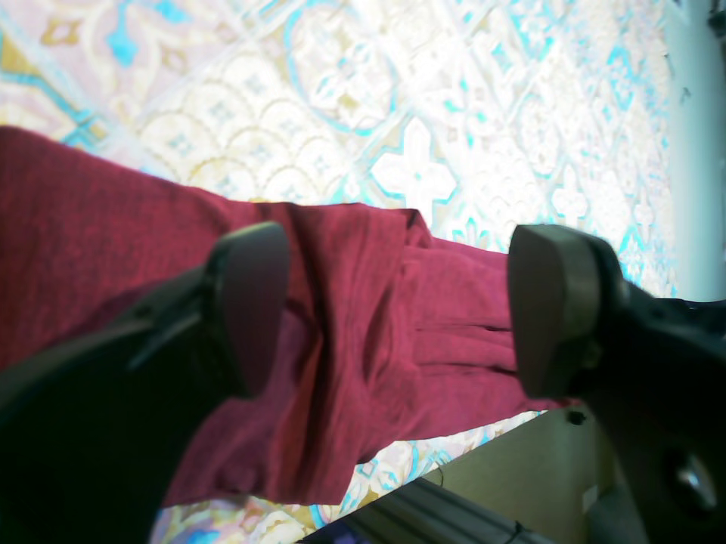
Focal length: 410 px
Q1. What distance separates the point at x=712, y=211 from the camera in mm? Number only.
A1. 870

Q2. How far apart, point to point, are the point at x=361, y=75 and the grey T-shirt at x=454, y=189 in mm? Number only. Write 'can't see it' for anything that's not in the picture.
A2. can't see it

